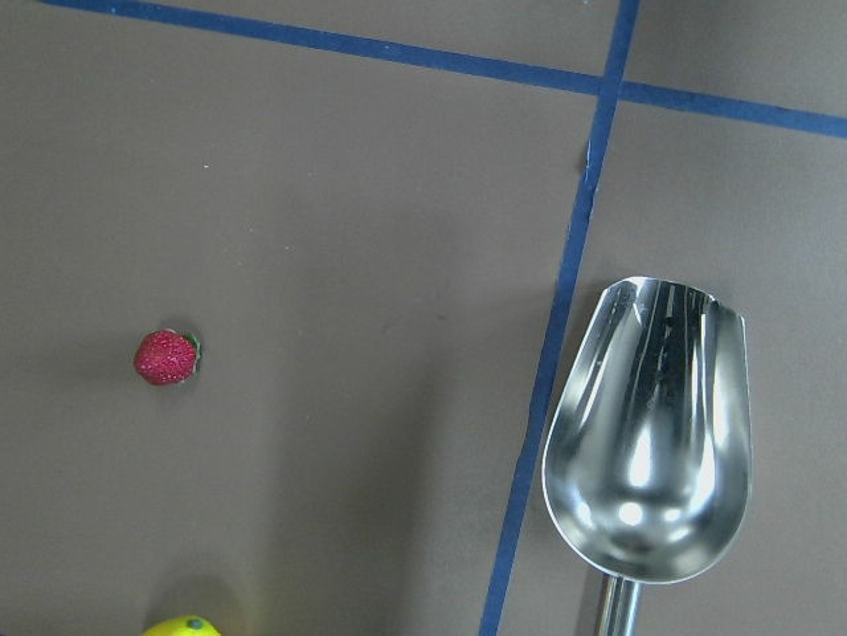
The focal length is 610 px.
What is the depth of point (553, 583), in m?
0.34
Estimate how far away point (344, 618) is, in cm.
35.3
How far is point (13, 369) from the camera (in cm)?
37.3
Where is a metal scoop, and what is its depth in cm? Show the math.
Location: (649, 452)
Edge pixels: (646, 277), (646, 583)
Size in pixels = 583 − 277 = 306 px
True size ≈ 15.0 cm
Depth = focal length × true size / size in pixels = 610 × 15.0 / 306 = 29.9 cm
